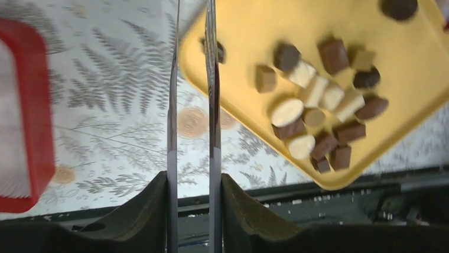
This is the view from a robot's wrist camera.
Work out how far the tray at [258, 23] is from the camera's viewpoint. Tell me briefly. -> About 25.6 centimeters.
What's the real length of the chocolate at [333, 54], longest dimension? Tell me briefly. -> 3.5 centimeters end to end.
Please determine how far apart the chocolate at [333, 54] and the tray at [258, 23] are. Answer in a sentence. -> I get 8.6 centimeters.
